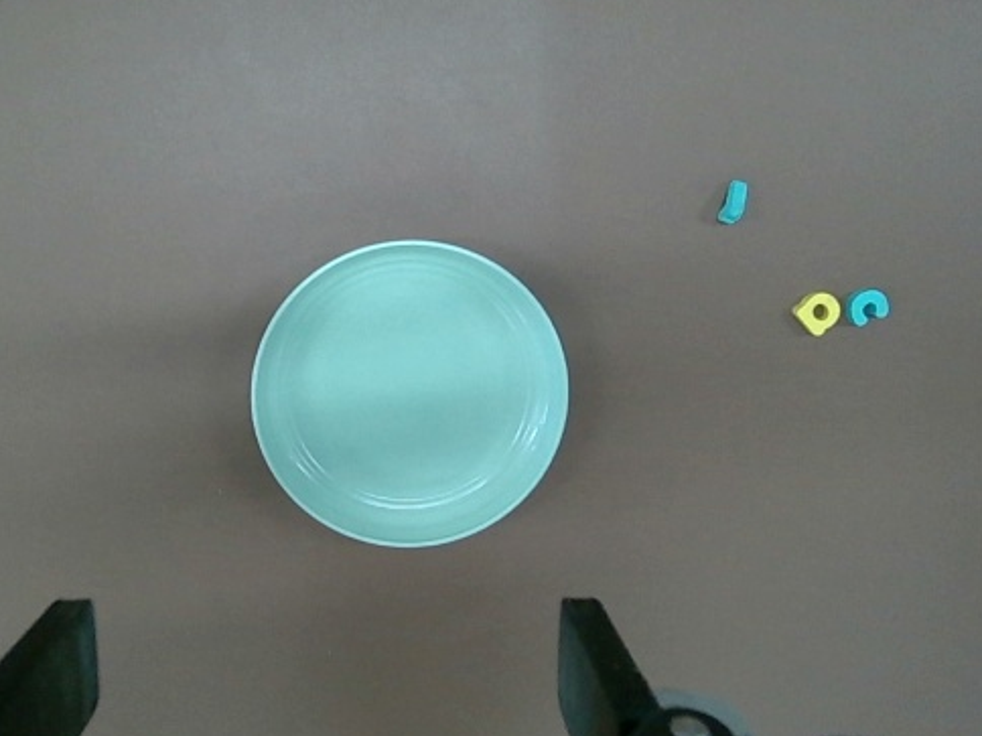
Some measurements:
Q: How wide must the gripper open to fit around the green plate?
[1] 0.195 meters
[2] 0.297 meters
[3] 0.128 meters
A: 1
